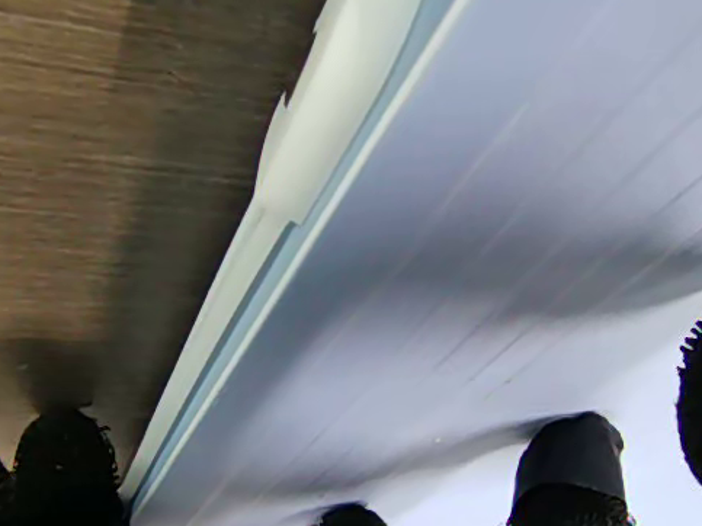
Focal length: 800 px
Which one's nearer, the spot at pixel (x=182, y=350) or the spot at pixel (x=603, y=218)?
Answer: The spot at pixel (x=603, y=218).
depth check: the spot at pixel (x=55, y=456) vs the spot at pixel (x=371, y=99), which is farther
Answer: The spot at pixel (x=55, y=456).
Estimate the camera's range to the spot at pixel (x=196, y=31). Report lengths in metres.
Answer: 0.083m.
Between the spot at pixel (x=603, y=218) and the spot at pixel (x=182, y=350), how far is it? Report lengths in metres.
Answer: 0.066m.
How far is the spot at pixel (x=172, y=327) from me, looking through this camera? Report lengths in metres.
Answer: 0.127m.
What distance is the spot at pixel (x=9, y=237) from the camera at? Report lengths in metres.
Answer: 0.101m.
